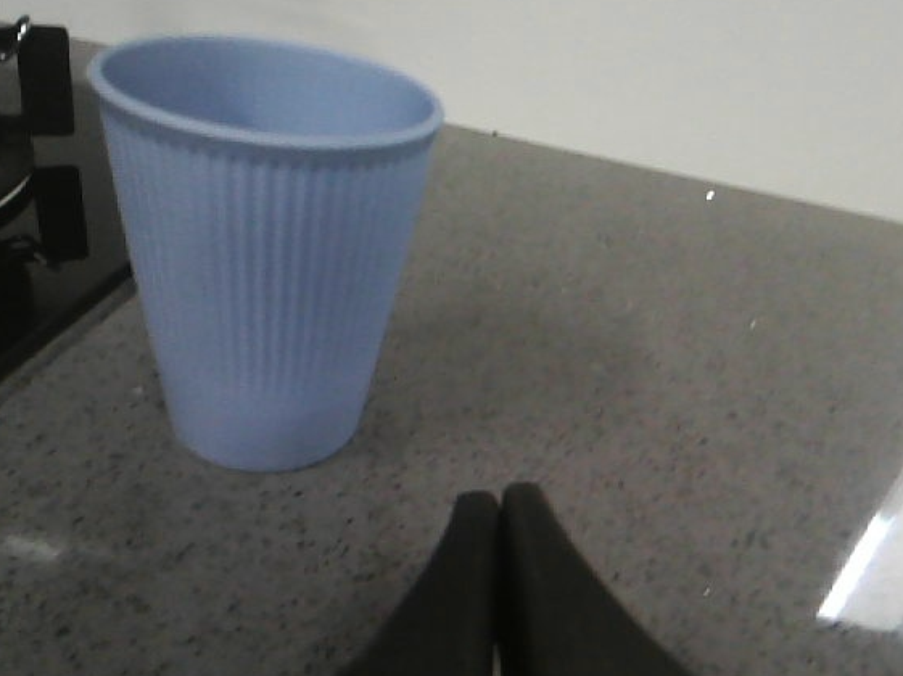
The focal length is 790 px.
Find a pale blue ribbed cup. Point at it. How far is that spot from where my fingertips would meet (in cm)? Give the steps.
Where the fingertips would meet: at (508, 546), depth: about 11.7 cm
Pale blue ribbed cup: at (269, 160), depth: about 16.7 cm
Ahead = object depth - fingertip depth = 16.7 - 11.7 = 5.0 cm
Right of the fingertips: about -5.0 cm
Down from the fingertips: about -6.8 cm
Straight-line distance = sqrt(ahead^2 + right^2 + down^2) = sqrt(5.0^2 + (-5.0)^2 + (-6.8)^2) = 9.8 cm
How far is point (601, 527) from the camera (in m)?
0.238
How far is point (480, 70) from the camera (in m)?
0.522
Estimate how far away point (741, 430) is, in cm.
29.5
